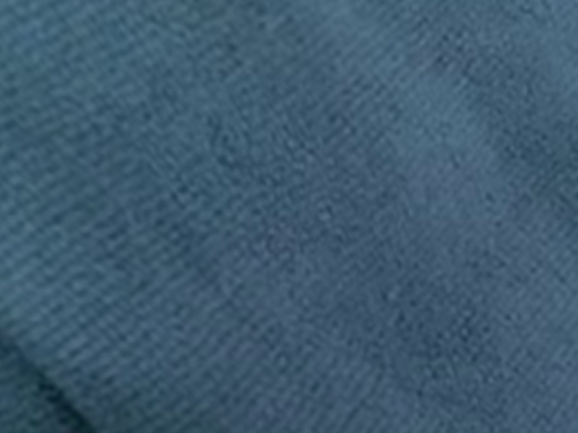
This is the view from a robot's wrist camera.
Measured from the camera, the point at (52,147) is 5 in away.
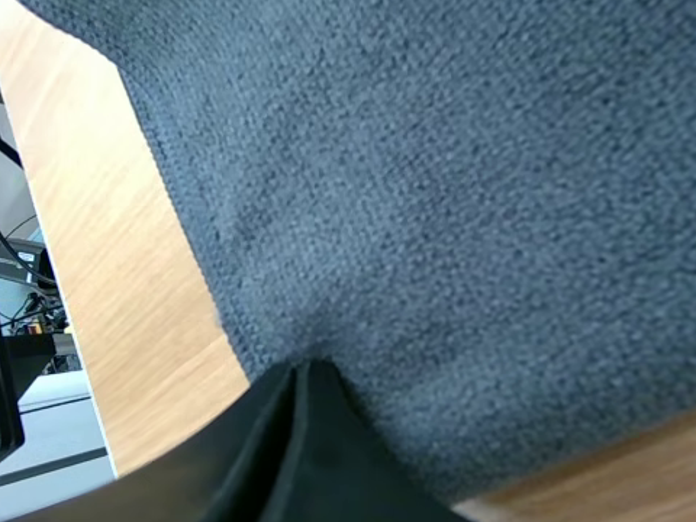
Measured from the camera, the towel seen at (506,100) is 3 in away.
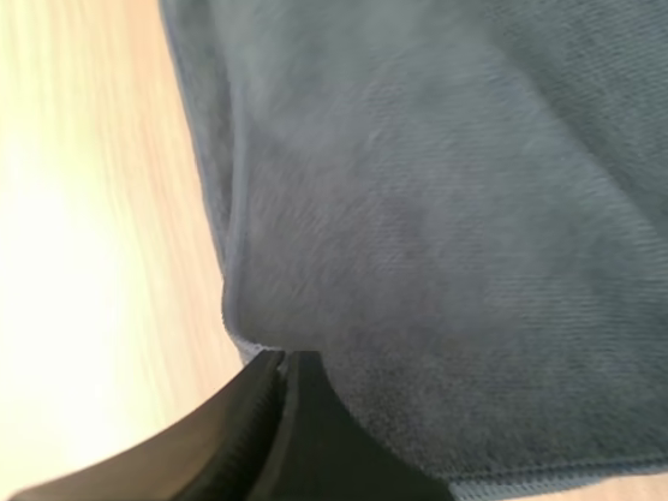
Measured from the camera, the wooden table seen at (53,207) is 8 in away.
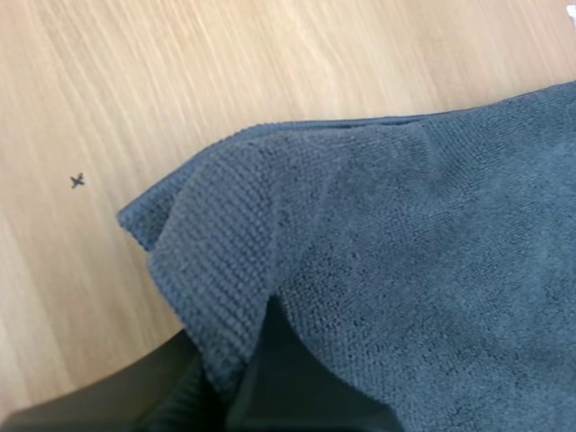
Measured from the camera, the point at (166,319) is 5 in away.
